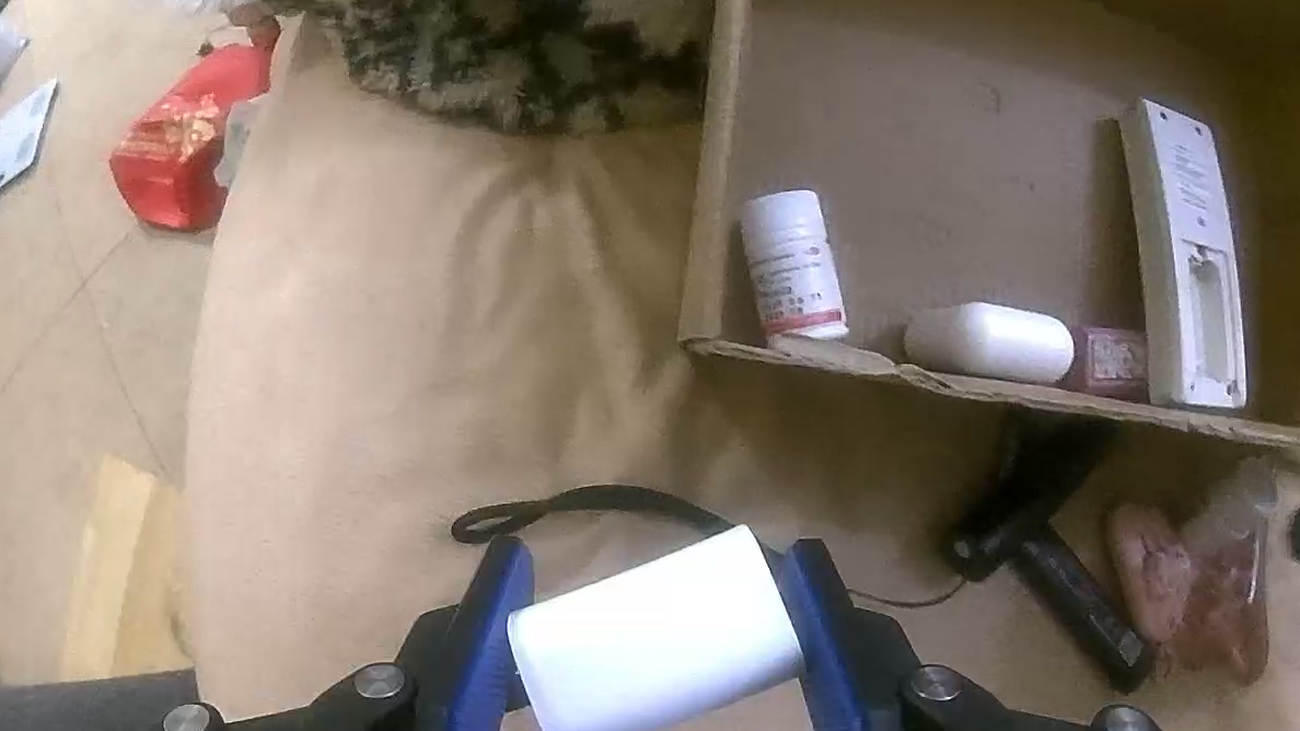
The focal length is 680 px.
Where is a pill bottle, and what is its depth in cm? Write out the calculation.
Position in the image: (792, 264)
Edges: (749, 278), (834, 261)
Size in the image = sqrt((834 - 749)**2 + (278 - 261)**2) = 87 px
True size ~ 2.7 cm
Depth = focal length * true size / size in the image = 680 * 2.7 / 87 = 21.1 cm
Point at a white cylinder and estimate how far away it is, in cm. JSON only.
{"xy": [652, 645], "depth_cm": 9.3}
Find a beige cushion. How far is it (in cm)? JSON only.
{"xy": [401, 333], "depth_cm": 21.3}
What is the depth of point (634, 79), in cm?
22.5
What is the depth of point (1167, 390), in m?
0.192
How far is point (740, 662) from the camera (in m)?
0.093
